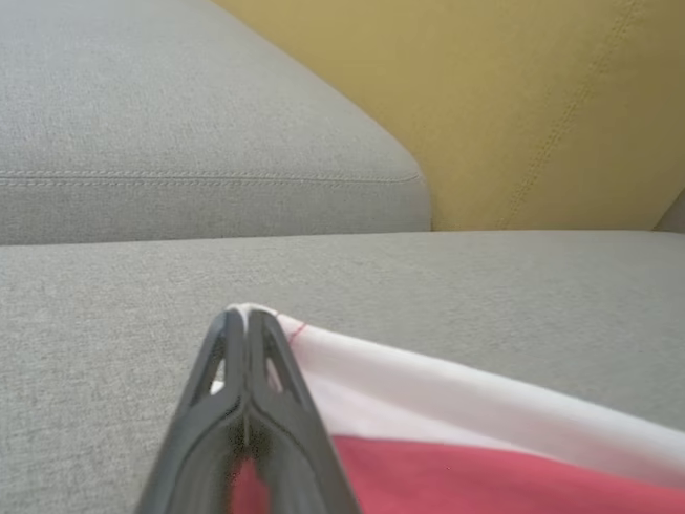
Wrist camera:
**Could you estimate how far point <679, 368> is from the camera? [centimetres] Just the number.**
28.3

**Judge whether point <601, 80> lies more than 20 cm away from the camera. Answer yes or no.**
yes

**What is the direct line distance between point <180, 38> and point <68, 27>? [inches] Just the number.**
5.1

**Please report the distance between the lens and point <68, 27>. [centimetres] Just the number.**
51.9

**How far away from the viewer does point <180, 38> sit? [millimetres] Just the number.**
596

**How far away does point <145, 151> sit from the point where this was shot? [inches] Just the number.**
15.4

